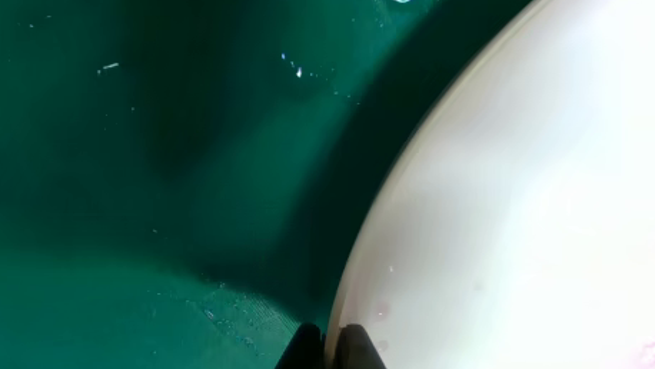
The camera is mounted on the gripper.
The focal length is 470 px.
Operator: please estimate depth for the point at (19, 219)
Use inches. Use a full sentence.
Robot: The distance from the camera to the point at (19, 219) is 3.4 inches.
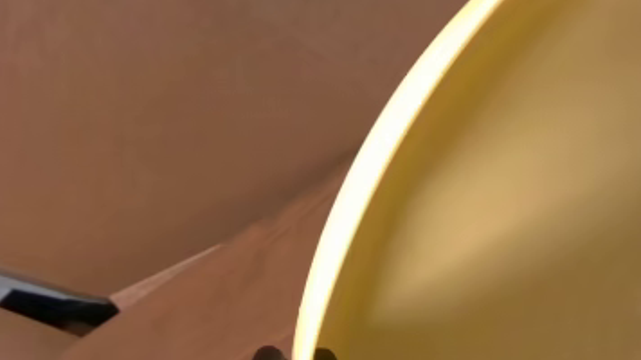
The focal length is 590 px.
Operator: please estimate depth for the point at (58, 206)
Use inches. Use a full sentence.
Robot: The distance from the camera to the point at (58, 206) is 26.6 inches.
